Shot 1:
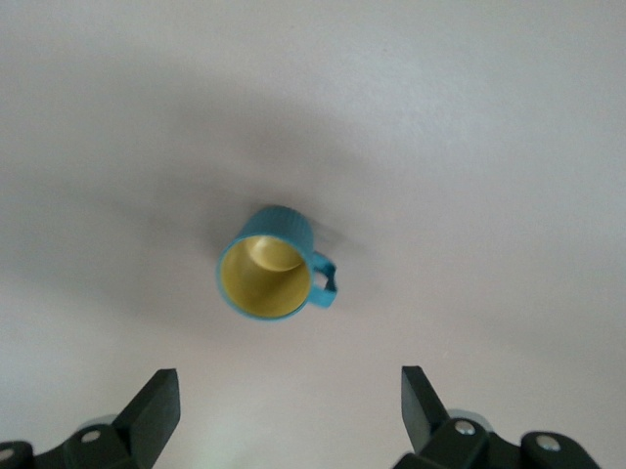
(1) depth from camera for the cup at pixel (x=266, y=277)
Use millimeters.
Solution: roughly 400 millimeters
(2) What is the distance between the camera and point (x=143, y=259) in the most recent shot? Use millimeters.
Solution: roughly 418 millimeters
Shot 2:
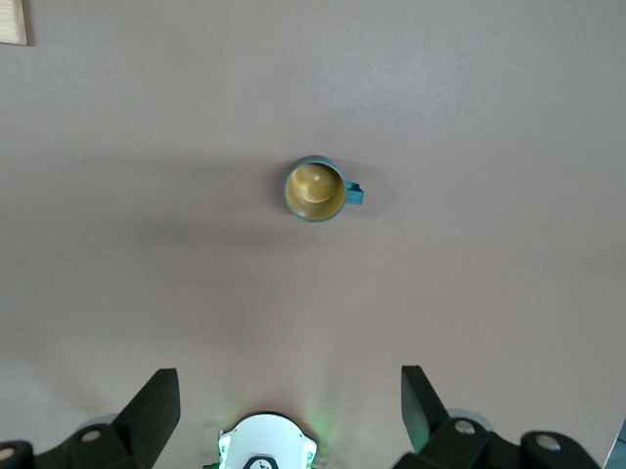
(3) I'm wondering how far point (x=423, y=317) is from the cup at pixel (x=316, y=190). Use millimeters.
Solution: roughly 287 millimeters
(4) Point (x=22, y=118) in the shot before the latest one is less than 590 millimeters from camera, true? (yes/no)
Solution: yes
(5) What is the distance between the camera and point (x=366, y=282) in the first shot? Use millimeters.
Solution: roughly 415 millimeters
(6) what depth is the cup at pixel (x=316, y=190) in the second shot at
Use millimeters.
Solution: roughly 578 millimeters
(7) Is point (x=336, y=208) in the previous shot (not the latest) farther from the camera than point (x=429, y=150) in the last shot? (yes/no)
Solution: no
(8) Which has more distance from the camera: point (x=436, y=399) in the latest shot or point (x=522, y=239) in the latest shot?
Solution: point (x=522, y=239) in the latest shot
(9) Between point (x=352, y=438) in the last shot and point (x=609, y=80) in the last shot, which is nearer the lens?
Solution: point (x=609, y=80) in the last shot
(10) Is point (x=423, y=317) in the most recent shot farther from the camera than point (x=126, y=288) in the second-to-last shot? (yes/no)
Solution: yes
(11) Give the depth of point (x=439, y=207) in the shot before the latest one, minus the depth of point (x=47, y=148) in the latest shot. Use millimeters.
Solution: -181 millimeters
